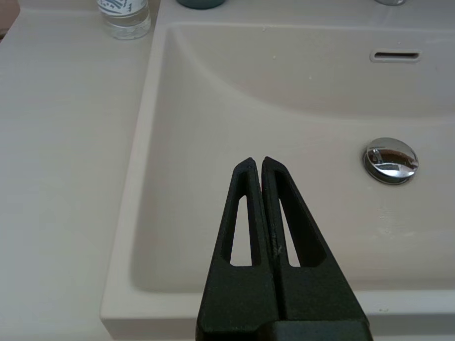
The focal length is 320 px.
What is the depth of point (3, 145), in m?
0.35
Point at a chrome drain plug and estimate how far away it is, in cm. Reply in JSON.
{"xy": [391, 161], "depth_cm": 42.5}
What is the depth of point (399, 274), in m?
0.35
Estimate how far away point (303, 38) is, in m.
0.41
